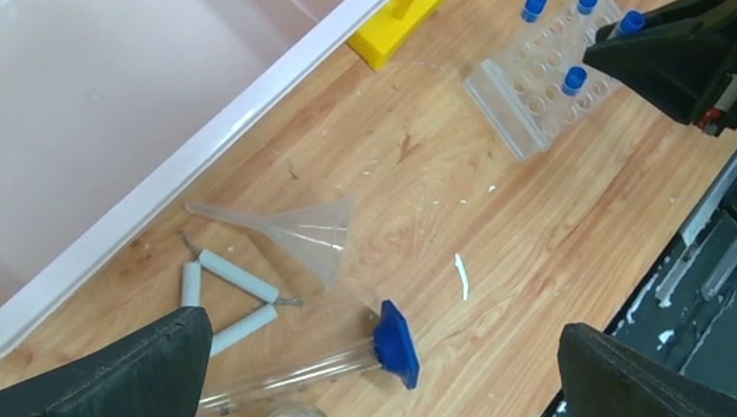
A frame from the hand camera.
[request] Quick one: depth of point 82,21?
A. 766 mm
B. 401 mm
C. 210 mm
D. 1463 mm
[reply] B
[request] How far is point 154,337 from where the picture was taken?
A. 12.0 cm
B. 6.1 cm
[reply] A
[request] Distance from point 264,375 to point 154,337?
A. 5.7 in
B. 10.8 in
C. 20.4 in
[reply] B
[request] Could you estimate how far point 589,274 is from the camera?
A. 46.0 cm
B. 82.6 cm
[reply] A
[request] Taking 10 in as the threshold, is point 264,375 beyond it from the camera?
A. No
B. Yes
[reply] B
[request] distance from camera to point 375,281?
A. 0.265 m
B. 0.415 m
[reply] B
